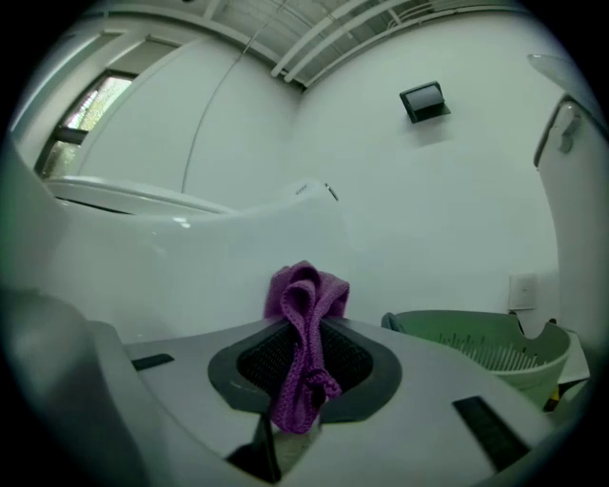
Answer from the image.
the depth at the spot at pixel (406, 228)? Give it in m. 0.424 metres
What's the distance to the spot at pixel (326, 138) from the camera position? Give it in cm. 82.8 centimetres
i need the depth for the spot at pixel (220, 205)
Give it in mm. 860 millimetres
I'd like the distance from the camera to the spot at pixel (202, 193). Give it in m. 0.784 metres
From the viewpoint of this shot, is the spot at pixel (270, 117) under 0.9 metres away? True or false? false
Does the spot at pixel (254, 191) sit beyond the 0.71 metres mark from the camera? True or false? true
